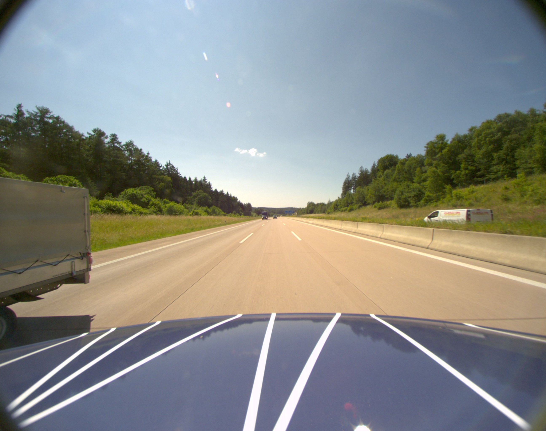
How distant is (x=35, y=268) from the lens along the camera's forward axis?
8.47ft

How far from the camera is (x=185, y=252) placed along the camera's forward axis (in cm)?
930

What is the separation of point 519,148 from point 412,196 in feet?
62.2

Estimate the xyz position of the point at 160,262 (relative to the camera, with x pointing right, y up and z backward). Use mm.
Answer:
(-4272, -1695, -7189)

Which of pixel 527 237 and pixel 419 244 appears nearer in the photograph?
pixel 527 237

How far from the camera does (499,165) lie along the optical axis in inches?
1569

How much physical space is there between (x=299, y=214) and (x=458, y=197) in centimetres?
3664

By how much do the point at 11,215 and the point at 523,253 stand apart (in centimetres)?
986

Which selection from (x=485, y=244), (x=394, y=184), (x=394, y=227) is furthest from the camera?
(x=394, y=184)

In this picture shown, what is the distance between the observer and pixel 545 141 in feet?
108

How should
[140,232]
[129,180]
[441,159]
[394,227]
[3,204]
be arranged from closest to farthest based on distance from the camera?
[3,204], [394,227], [140,232], [441,159], [129,180]

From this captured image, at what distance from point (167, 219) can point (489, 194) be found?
5201 centimetres

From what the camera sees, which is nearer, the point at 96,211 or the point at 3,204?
the point at 3,204

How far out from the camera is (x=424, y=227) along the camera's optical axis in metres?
8.44

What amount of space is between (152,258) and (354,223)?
13632 millimetres

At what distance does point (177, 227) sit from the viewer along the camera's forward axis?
899 inches

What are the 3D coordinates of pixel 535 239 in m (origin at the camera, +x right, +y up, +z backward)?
(6.66, -0.56, -4.88)

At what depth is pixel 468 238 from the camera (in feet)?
20.3

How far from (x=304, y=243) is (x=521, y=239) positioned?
750 centimetres

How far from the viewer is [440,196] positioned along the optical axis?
45020 millimetres

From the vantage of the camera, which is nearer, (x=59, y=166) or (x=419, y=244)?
(x=419, y=244)

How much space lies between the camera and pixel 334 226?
20.0m

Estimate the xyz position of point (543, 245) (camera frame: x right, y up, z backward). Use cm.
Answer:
(629, -66, -448)
